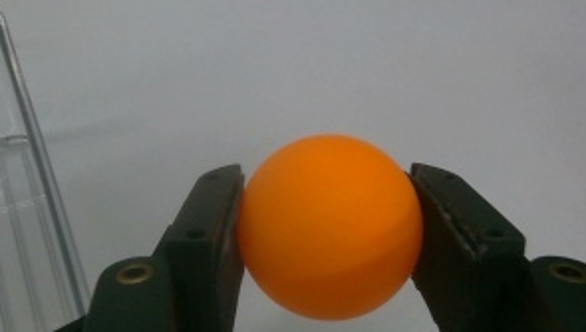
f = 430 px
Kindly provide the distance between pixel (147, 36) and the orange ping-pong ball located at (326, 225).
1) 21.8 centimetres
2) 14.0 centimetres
1)

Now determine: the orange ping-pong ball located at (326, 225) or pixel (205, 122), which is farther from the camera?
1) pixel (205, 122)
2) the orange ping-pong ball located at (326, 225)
1)

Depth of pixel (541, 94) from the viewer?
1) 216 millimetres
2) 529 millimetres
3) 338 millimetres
3)

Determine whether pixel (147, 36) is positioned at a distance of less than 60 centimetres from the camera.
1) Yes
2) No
1)

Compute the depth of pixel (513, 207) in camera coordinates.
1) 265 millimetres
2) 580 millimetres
1)

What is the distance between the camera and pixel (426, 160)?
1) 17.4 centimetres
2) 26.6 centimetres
2)

